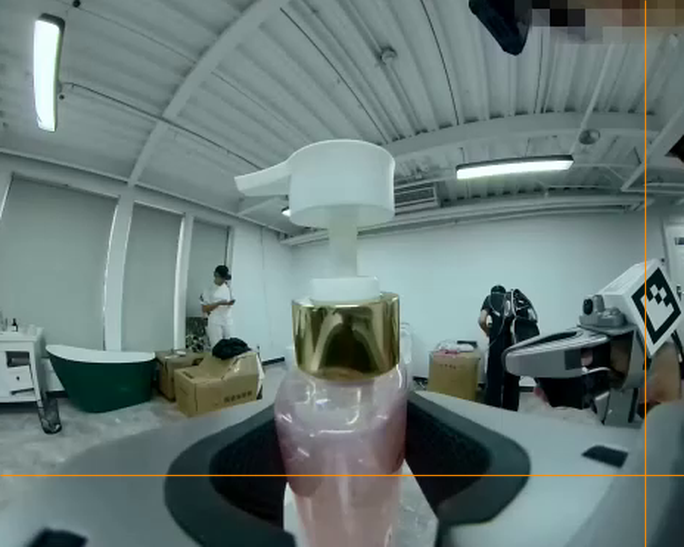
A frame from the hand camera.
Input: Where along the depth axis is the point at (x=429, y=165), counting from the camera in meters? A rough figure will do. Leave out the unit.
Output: 2.4
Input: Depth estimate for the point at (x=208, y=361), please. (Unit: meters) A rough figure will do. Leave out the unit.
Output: 2.1
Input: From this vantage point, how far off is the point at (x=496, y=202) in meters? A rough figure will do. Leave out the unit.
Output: 2.4
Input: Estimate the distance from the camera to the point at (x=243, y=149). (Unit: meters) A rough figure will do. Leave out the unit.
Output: 2.2
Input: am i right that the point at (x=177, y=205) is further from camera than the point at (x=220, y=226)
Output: No
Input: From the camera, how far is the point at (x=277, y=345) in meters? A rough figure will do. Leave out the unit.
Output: 4.2
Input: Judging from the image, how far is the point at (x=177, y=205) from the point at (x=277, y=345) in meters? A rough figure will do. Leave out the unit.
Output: 3.1
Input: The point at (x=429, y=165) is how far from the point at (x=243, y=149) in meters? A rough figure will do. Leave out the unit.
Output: 2.1
